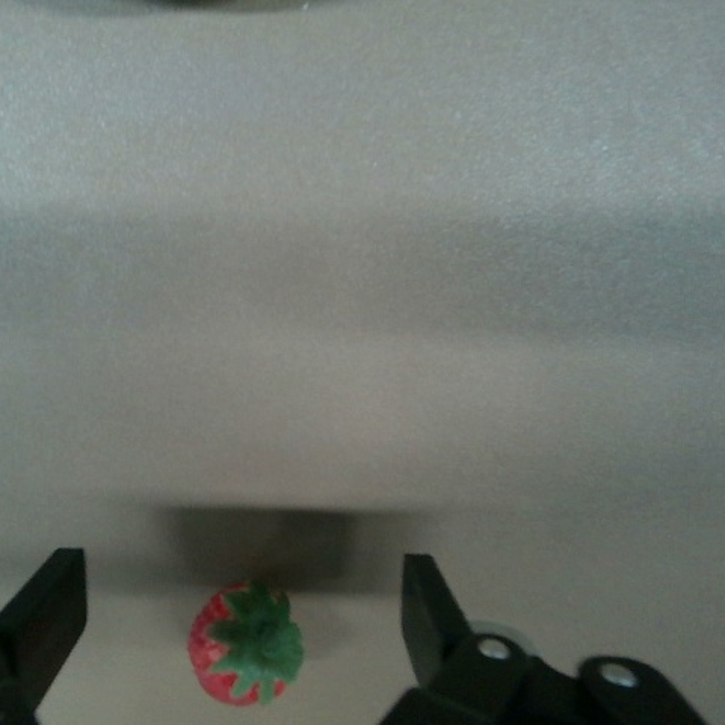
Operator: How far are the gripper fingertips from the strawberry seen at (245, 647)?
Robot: 0.6in
